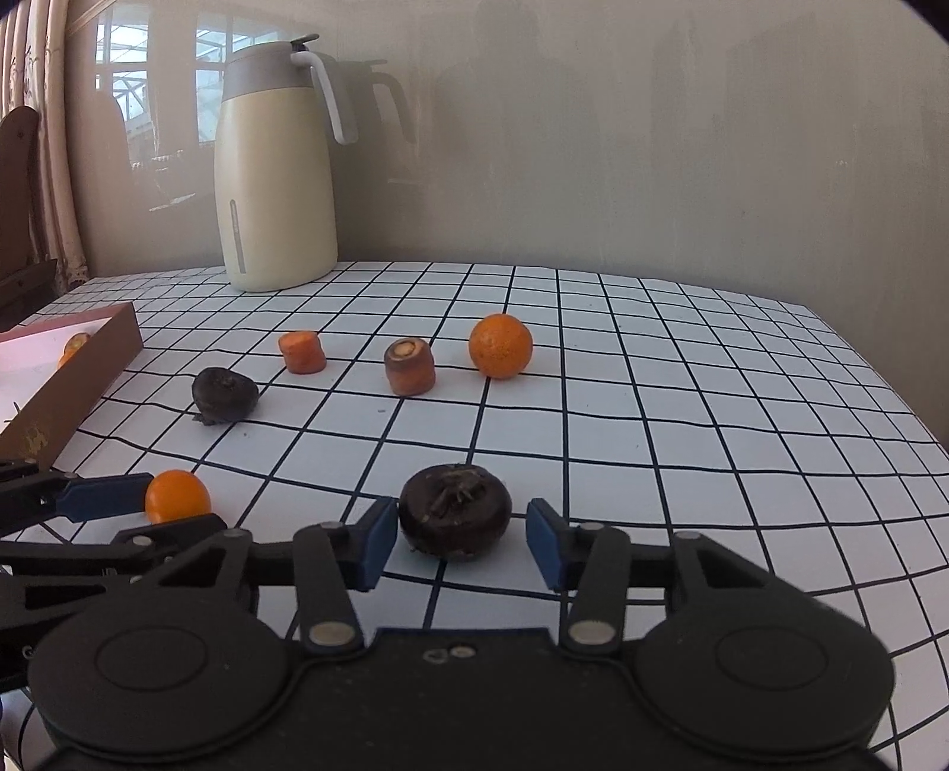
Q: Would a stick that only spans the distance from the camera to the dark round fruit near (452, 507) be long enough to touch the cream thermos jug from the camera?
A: no
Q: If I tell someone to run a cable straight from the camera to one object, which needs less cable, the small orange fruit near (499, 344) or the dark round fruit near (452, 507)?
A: the dark round fruit
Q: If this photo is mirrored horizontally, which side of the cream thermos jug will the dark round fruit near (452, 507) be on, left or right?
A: left
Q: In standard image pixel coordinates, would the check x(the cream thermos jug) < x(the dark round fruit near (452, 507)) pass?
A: yes
